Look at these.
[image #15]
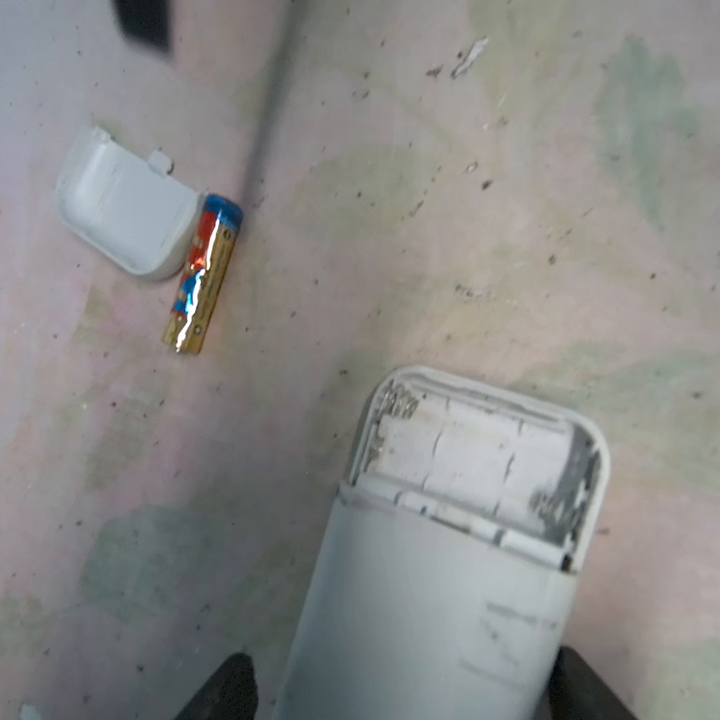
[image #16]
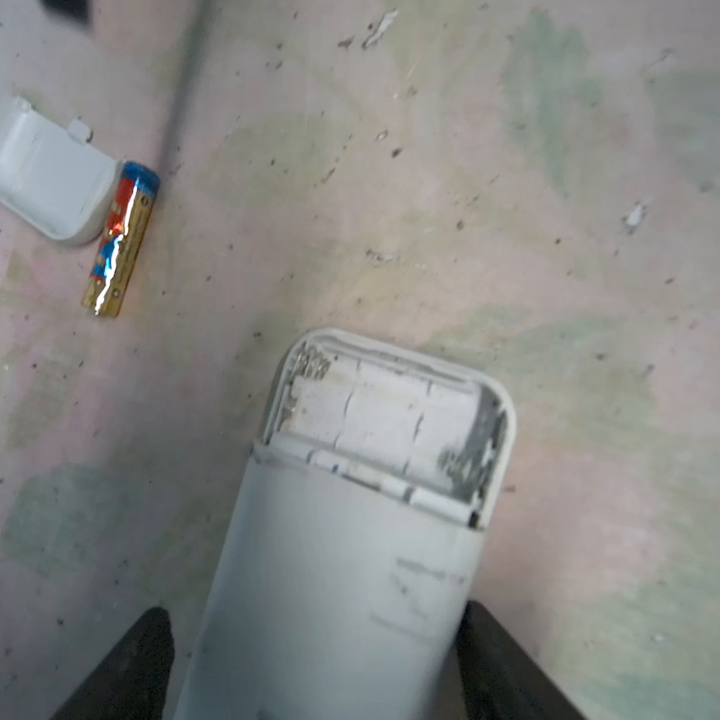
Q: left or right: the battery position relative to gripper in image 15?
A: Left
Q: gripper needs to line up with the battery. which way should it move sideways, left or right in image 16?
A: Left
